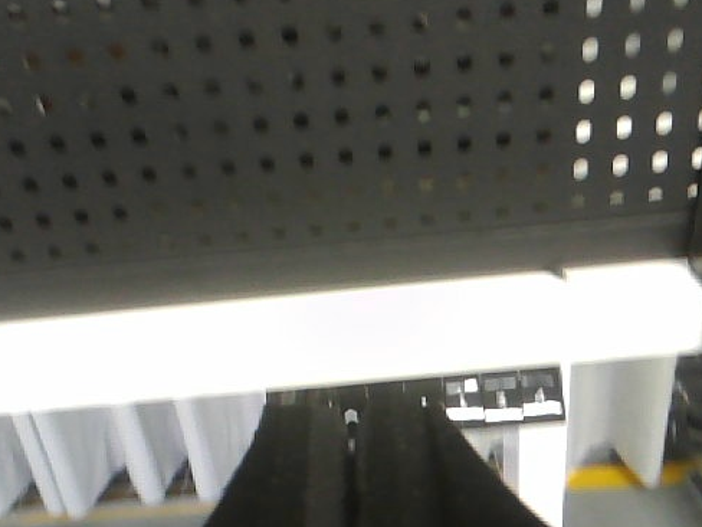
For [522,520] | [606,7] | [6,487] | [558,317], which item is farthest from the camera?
[6,487]

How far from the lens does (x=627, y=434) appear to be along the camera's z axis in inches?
49.76

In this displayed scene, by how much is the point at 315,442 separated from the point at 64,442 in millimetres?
1269

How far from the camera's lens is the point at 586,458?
4.358ft

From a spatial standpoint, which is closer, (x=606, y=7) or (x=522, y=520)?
(x=522, y=520)

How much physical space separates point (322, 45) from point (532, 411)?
0.574 feet

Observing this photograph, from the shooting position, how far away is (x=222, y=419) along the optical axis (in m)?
1.278

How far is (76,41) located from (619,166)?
220 mm

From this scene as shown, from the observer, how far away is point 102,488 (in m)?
1.334

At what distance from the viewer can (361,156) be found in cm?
29.5

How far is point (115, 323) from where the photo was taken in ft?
1.063

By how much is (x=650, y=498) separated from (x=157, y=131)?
1.225 metres

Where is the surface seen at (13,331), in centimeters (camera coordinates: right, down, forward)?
(-15.3, 3.1, 32.6)

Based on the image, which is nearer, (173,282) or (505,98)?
(505,98)

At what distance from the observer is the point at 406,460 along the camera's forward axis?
0.096 metres

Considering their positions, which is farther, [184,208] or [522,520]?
[184,208]

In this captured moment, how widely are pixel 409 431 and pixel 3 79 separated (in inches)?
9.65

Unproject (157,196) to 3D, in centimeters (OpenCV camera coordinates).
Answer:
(-8.2, -2.8, 30.2)

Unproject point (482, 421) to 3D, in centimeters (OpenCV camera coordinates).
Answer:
(5.7, 6.8, 30.9)

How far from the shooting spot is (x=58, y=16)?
0.877ft

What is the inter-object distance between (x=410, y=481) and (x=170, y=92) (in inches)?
9.00

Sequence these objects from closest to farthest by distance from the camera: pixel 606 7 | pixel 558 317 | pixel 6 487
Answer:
pixel 606 7
pixel 558 317
pixel 6 487

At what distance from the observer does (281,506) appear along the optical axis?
84mm
